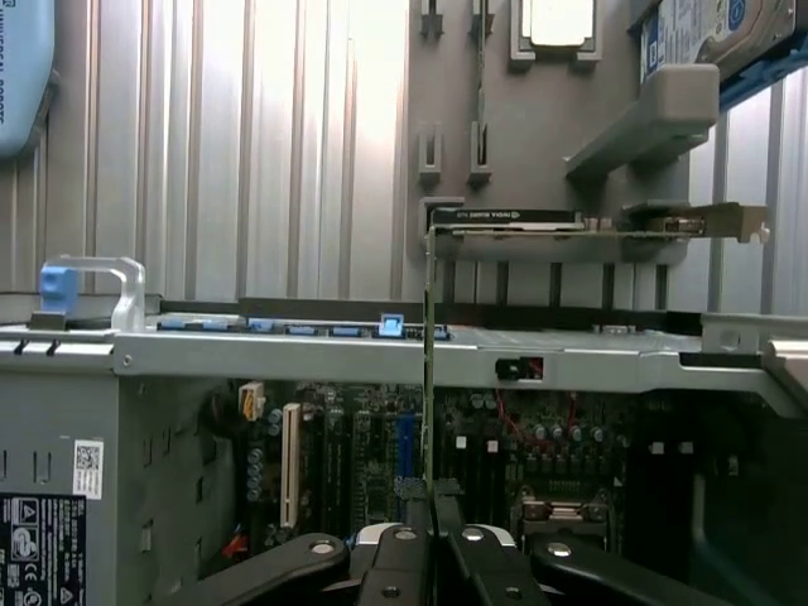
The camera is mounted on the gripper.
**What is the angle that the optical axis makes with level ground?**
89°

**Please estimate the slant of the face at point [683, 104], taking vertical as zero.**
88°

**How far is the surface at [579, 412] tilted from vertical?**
87°

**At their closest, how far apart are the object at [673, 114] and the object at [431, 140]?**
9.0 cm

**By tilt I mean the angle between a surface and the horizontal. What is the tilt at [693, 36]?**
89°

